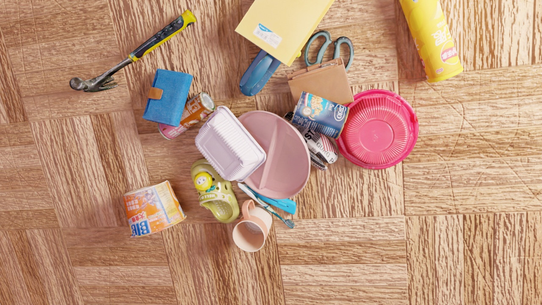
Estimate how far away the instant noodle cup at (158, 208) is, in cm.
101.8
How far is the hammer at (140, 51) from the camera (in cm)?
93.1
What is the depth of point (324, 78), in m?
0.863
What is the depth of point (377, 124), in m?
0.850
